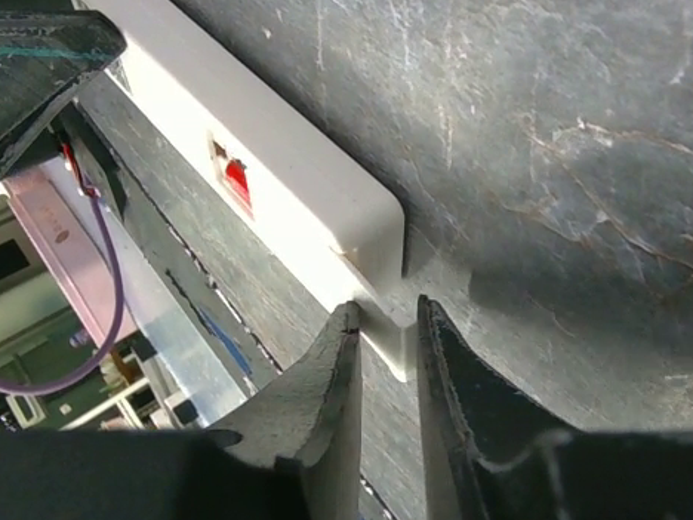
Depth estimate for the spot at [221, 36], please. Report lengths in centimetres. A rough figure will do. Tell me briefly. About 19 cm from the camera.
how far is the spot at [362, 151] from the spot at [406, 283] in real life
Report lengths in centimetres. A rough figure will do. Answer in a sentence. My estimate is 4 cm.
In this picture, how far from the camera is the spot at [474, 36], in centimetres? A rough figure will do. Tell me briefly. 10 cm from the camera.
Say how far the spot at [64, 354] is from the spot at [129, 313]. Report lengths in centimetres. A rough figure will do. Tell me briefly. Just about 516 cm.
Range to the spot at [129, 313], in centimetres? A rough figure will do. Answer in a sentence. Its depth is about 91 cm.
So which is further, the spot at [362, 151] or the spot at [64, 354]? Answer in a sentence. It would be the spot at [64, 354].
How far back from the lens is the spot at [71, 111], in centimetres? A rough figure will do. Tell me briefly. Approximately 45 cm.
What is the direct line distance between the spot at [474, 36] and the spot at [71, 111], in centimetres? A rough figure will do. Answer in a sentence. I'd say 41 cm.
